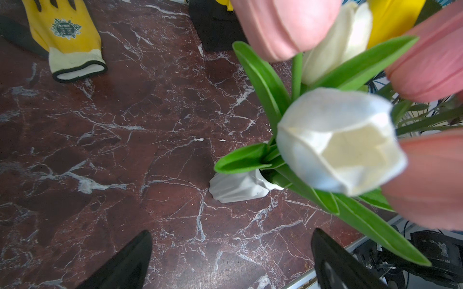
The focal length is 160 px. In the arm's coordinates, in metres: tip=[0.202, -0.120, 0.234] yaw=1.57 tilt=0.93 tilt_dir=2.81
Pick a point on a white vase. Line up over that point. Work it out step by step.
White vase: at (245, 186)
Spot straight below the gripper: (179, 222)
Error right in the picture ≈ 0.053 m
Error up in the picture ≈ 0.041 m
Picture right, in the arm's axes = (cos(yaw), sin(yaw)) = (cos(1.57), sin(1.57)) = (0.001, 1.000)
Picture up, in the arm's axes = (-sin(yaw), cos(yaw)) = (-1.000, 0.001)
Move = error right × picture right + error up × picture up = 0.053 × (0.001, 1.000) + 0.041 × (-1.000, 0.001) = (-0.041, 0.053) m
Goal = tip + move = (0.202, -0.120) + (-0.041, 0.053) = (0.161, -0.067) m
Length of the move = √((-0.041)² + 0.053²) = 0.067 m
Lined up already (within 0.02 m)? 0.067 ≥ 0.02, so no
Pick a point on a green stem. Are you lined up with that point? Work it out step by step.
Green stem: at (296, 69)
Spot straight below the gripper: (179, 222)
Error right in the picture ≈ 0.013 m
Error up in the picture ≈ 0.075 m
Picture right, in the arm's axes = (cos(yaw), sin(yaw)) = (cos(1.57), sin(1.57)) = (0.001, 1.000)
Picture up, in the arm's axes = (-sin(yaw), cos(yaw)) = (-1.000, 0.001)
Move = error right × picture right + error up × picture up = 0.013 × (0.001, 1.000) + 0.075 × (-1.000, 0.001) = (-0.075, 0.013) m
Goal = tip + move = (0.202, -0.120) + (-0.075, 0.013) = (0.127, -0.107) m
Length of the move = √((-0.075)² + 0.013²) = 0.076 m
Lined up (within 0.02 m)? 0.076 ≥ 0.02, so no
